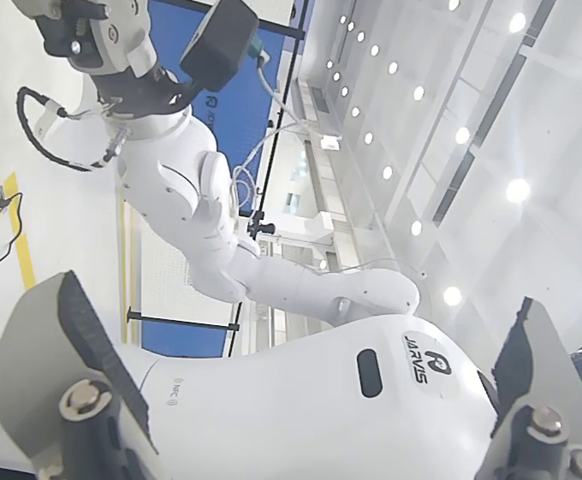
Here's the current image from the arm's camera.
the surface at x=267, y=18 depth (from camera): 2.87 m
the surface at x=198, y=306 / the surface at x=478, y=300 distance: 3.57 m
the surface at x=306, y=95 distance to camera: 8.97 m
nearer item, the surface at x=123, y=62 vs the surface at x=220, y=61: the surface at x=220, y=61
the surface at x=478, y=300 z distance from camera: 5.20 m
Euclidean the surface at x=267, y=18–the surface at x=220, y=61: 2.91 m
